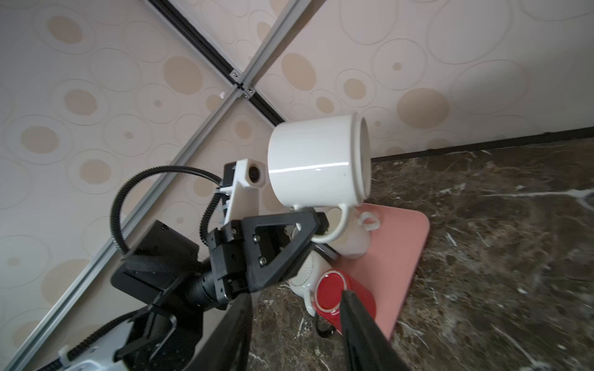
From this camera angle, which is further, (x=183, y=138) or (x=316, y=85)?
(x=183, y=138)

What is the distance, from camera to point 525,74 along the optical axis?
328 millimetres

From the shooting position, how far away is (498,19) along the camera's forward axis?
29.6cm

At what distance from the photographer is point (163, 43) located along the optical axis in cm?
60.0

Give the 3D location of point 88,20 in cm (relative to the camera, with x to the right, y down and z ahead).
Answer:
(-51.7, -37.8, 51.6)

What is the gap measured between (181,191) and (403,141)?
0.64m

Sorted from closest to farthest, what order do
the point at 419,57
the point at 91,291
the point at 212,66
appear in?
1. the point at 419,57
2. the point at 91,291
3. the point at 212,66

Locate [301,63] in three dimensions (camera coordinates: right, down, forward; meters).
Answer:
(0.013, -0.288, 0.534)

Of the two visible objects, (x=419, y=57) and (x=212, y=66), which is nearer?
(x=419, y=57)

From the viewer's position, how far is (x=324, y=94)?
0.58 m

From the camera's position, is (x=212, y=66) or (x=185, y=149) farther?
(x=212, y=66)

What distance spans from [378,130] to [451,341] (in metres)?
0.45

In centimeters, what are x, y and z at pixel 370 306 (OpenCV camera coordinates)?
(13.4, 20.8, 37.7)

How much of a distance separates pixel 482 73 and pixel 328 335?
53.6cm

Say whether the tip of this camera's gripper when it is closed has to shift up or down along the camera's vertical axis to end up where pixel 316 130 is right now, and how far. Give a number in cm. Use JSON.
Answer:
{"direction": "up", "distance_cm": 9.2}

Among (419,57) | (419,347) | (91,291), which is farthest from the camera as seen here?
(91,291)

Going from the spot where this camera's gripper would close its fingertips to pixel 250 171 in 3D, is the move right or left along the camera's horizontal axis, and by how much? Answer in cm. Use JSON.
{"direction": "left", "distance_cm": 5.6}

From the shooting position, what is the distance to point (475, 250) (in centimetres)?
33.0

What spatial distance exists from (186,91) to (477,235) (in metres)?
0.77

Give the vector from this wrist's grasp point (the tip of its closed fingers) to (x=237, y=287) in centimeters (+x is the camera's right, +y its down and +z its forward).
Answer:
(-5.3, 3.9, 9.6)

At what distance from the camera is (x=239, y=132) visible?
71.2cm

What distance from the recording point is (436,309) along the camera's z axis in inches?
12.77

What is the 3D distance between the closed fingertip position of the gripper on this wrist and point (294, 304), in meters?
0.51

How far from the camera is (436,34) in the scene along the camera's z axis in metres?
0.35

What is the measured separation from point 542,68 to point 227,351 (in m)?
0.51

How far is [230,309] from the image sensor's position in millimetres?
80

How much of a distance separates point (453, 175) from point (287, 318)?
49.7 cm
